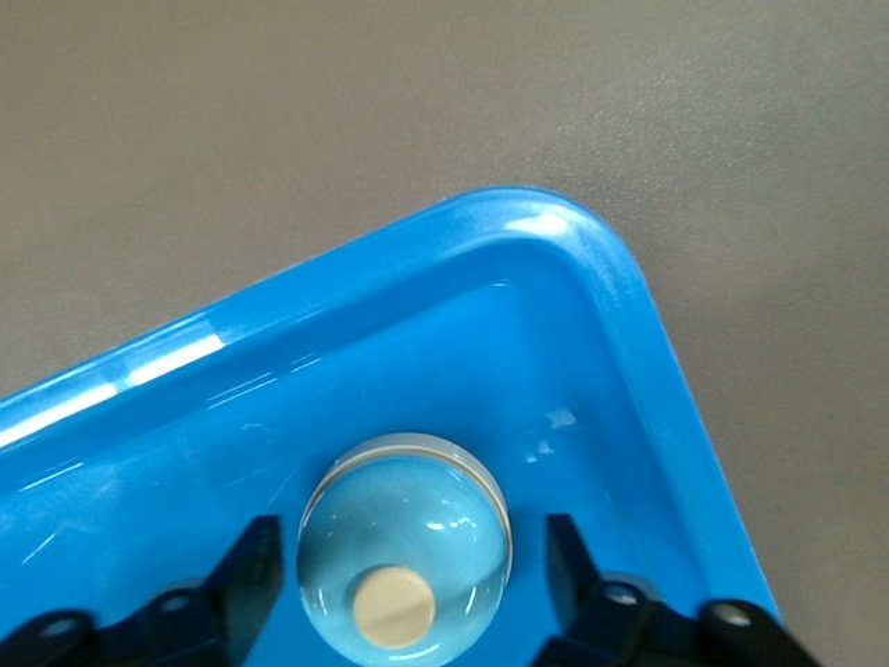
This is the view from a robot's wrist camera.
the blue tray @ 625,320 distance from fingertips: 9cm
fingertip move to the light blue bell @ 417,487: right 0cm; up 2cm; back 2cm
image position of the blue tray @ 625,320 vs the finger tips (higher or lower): higher
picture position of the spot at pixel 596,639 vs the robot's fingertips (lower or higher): lower
